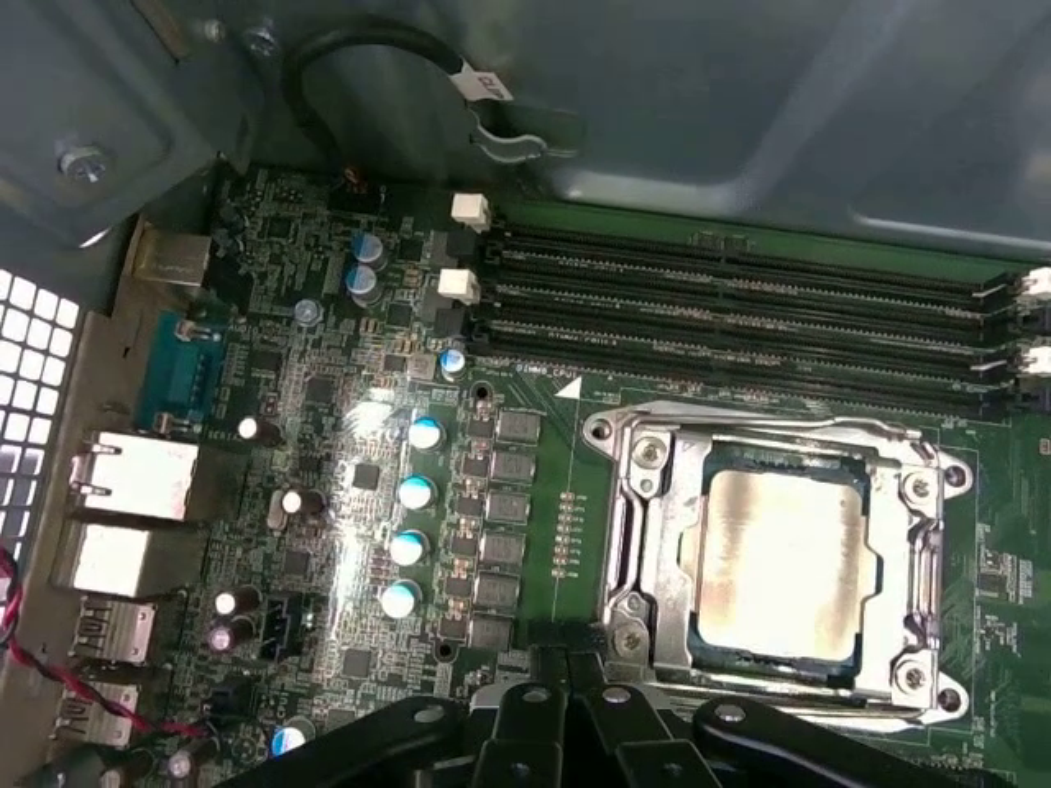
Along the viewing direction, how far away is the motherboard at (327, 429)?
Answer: 17.4 cm.
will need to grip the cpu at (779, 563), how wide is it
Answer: 4.4 cm.
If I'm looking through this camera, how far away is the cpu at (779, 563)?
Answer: 16.1 cm.
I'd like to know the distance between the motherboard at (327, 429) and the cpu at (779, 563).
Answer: 12.2 cm.
